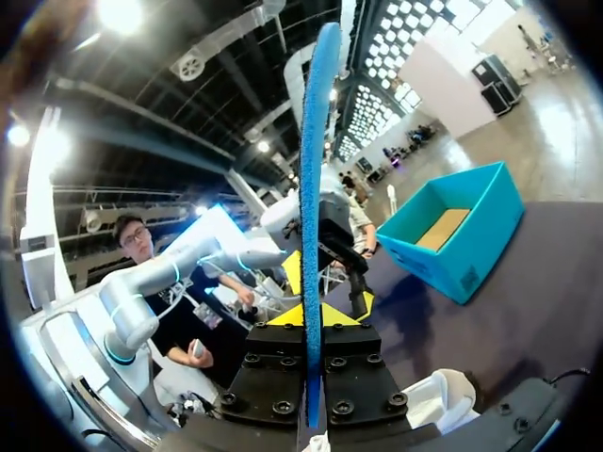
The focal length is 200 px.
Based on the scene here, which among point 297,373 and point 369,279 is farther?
point 369,279

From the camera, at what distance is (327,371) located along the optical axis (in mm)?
61

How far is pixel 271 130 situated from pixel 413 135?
5.45 metres

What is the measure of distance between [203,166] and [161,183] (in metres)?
1.58

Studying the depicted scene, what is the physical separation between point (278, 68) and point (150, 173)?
4.93 meters

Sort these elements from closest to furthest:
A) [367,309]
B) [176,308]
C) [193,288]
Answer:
[367,309], [176,308], [193,288]

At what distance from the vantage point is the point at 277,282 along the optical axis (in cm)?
477.3

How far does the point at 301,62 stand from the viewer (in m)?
4.21

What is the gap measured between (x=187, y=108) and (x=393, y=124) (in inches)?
284.56

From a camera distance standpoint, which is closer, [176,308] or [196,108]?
[176,308]

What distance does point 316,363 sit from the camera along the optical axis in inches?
2.99

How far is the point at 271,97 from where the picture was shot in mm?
5375

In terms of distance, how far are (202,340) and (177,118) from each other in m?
5.66

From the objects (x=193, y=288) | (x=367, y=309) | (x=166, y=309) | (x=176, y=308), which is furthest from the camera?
(x=193, y=288)

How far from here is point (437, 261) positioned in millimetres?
288

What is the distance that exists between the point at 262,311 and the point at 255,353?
4359 mm

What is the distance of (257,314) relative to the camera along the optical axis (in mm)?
3747

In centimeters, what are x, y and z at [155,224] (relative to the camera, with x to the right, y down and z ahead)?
(-559.5, -24.7, 533.6)

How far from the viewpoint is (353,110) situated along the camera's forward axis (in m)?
7.35

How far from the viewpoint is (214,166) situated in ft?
19.65

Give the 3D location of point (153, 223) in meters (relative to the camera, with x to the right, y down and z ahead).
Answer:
(-5.658, -0.278, 5.238)

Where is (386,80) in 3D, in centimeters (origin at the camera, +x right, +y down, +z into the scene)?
(265.4, -558.9, 540.4)

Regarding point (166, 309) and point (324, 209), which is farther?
point (166, 309)
